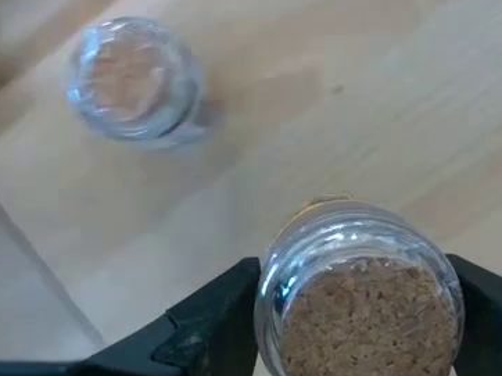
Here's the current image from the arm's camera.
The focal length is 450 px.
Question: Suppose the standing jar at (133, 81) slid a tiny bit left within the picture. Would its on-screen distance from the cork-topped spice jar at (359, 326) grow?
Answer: Yes

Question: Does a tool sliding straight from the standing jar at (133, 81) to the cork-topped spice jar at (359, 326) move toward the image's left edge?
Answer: No

